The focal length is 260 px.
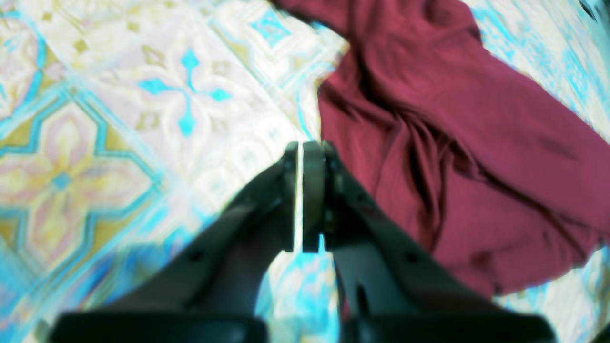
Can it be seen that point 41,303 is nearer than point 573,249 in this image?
Yes

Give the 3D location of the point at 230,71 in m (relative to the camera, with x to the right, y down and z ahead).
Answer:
(-0.061, -0.079, 0.198)

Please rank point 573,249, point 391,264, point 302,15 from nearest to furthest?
1. point 391,264
2. point 302,15
3. point 573,249

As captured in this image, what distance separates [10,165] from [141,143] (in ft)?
0.207

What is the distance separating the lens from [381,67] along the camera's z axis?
0.830ft

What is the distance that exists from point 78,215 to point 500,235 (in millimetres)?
361

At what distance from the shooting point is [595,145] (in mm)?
377

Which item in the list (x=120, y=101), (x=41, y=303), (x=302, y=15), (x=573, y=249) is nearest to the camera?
(x=41, y=303)

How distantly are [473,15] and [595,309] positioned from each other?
41.4cm

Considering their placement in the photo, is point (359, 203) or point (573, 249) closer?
point (359, 203)

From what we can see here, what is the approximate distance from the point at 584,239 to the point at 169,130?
0.480 metres

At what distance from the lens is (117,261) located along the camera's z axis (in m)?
0.146

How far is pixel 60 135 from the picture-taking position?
14.9 cm

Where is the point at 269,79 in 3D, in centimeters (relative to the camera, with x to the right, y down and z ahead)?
(-3.2, -7.7, 21.0)

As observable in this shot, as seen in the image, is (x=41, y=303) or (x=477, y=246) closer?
(x=41, y=303)

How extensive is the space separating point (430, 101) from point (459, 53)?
9.4 cm

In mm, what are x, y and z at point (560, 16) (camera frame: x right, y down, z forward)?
(461, -290, 464)

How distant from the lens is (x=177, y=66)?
0.183 m

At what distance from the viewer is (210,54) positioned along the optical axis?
19.5cm

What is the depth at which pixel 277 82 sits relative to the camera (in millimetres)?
212

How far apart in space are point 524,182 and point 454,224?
0.130 meters

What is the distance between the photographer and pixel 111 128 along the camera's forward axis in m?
0.159

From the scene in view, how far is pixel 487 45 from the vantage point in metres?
0.350
